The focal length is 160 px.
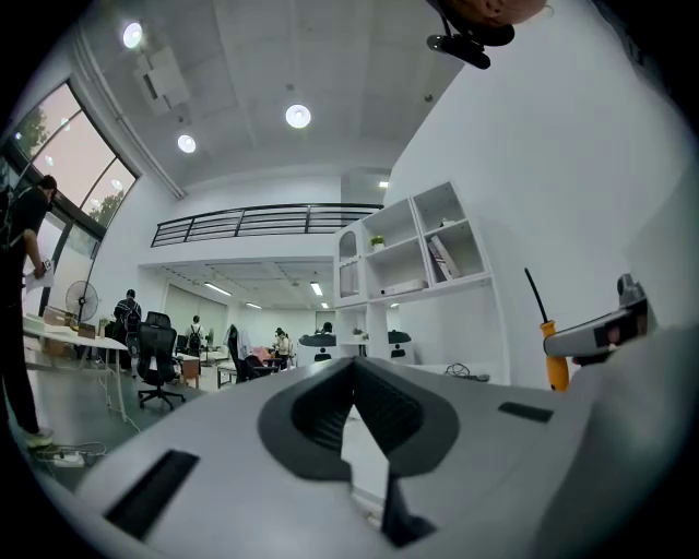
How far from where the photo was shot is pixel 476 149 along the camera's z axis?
837mm

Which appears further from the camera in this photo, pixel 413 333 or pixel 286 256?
pixel 286 256

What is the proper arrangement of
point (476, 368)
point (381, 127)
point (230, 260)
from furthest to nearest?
point (381, 127) → point (230, 260) → point (476, 368)

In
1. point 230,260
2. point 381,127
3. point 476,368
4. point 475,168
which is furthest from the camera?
point 381,127

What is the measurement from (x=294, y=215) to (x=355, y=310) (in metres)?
2.960

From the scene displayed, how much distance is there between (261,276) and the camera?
13.760 feet

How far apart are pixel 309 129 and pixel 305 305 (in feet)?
17.111

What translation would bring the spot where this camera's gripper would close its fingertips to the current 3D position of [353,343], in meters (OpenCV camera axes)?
(0.009, 0.402, 0.972)

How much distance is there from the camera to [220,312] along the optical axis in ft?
16.969

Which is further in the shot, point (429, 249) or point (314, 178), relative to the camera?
point (314, 178)

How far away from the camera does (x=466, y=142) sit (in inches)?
35.95

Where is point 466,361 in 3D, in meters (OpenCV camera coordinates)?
(0.887, 0.652, 1.026)

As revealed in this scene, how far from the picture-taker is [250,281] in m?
4.505

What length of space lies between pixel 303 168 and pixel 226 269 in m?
3.329

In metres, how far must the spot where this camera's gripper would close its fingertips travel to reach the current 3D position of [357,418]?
0.669

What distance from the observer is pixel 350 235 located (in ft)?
4.311

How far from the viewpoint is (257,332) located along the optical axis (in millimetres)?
5233

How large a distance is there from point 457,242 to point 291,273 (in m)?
3.884

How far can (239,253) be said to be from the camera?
278.8 centimetres

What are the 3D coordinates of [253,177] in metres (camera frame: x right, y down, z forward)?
(-2.717, -2.802, 3.814)

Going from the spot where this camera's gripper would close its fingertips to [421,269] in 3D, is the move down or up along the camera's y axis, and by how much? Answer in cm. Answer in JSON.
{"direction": "up", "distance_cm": 11.0}

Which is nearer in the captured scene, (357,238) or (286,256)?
(357,238)

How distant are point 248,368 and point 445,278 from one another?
2058 millimetres

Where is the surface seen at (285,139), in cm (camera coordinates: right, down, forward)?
(-174.0, -368.6, 346.0)

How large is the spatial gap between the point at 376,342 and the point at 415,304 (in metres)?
1.148

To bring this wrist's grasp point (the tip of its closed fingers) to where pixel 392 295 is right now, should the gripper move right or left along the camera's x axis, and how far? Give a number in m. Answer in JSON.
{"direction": "right", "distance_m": 0.239}

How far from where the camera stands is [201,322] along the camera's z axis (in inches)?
178.38
